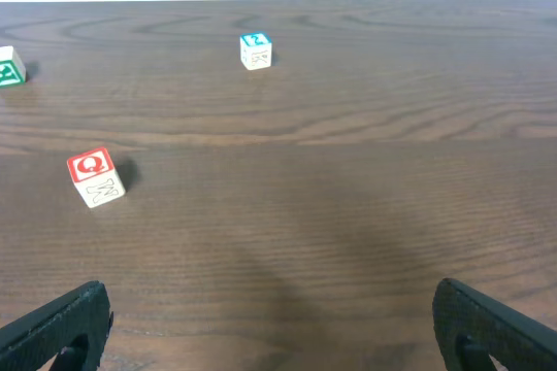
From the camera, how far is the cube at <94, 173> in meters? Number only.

0.251

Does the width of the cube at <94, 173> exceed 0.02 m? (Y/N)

Y

